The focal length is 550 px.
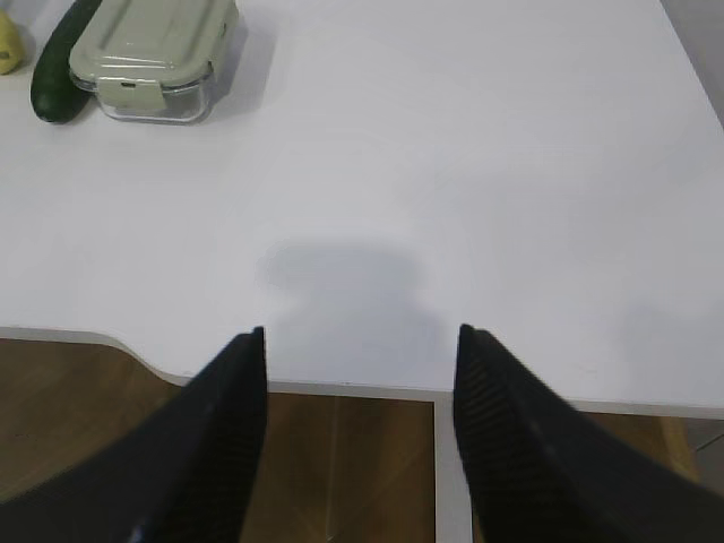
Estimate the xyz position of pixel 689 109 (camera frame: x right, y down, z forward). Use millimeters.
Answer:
(280, -122, 483)

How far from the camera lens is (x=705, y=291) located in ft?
1.228

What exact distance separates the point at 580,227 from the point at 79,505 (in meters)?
0.389

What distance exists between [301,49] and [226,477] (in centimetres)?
46.6

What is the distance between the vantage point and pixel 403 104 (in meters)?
0.467

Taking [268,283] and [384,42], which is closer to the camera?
[268,283]

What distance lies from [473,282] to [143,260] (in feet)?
0.711

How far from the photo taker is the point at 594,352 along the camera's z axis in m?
0.344

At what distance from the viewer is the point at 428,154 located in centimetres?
43.5

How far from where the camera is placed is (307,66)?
0.488m

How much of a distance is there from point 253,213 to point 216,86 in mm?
139

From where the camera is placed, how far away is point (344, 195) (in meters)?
0.406

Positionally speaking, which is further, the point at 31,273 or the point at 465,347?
the point at 31,273

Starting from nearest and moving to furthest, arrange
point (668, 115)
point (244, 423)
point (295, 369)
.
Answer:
point (244, 423), point (295, 369), point (668, 115)

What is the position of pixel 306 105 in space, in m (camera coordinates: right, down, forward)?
(-0.048, -0.120, 0.458)

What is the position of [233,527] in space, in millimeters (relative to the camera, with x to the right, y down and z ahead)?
(-22, 47, 96)

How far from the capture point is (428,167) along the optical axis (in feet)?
1.399

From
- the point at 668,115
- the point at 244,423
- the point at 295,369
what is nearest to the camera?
the point at 244,423

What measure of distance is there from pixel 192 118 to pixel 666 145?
38.2cm

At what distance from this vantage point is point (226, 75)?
0.471m

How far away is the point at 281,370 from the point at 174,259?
10.6cm

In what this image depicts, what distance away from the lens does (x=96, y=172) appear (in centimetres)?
40.1
